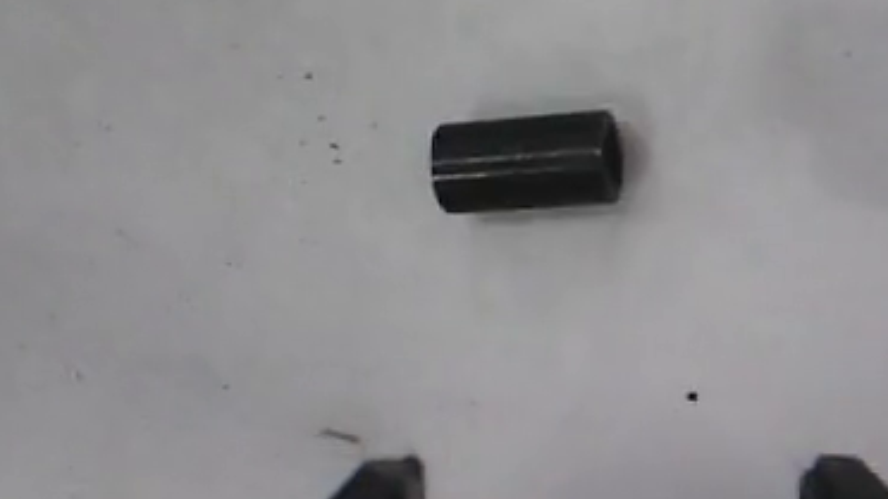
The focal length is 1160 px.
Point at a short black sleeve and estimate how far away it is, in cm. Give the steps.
Pixel: (523, 165)
Edge pixels: (430, 169), (623, 155)
Span in the image = √((623 − 430)² + (169 − 155)²) = 194 px
Real span ≈ 3.8 cm
Depth = focal length × real span ÷ span in the image = 1160 × 3.8 ÷ 194 = 22.7 cm
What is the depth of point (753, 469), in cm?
23.5
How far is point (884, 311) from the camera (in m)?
0.228
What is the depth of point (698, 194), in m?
0.232
